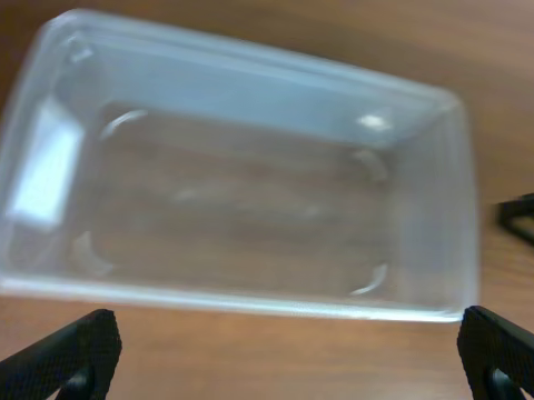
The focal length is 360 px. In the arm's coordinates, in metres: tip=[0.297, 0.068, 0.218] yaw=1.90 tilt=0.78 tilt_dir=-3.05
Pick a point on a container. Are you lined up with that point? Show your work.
Container: at (229, 173)
Going straight down, the gripper lands at: (228, 314)
Error right in the image ≈ -0.006 m
Error up in the image ≈ 0.128 m
Image right, in the arm's axes = (cos(yaw), sin(yaw)) = (cos(1.90), sin(1.90)) = (-0.323, 0.946)
Image up, in the arm's axes = (-sin(yaw), cos(yaw)) = (-0.946, -0.323)
Move = error right * image right + error up * image up = -0.006 * (-0.323, 0.946) + 0.128 * (-0.946, -0.323) = (-0.119, -0.047) m
Goal = tip + move = (0.297, 0.068) + (-0.119, -0.047) = (0.178, 0.021) m
Distance to move = sqrt((-0.119)^2 + (-0.047)^2) = 0.128 m
Lined up (within 0.02 m)? 0.128 >= 0.02, so no
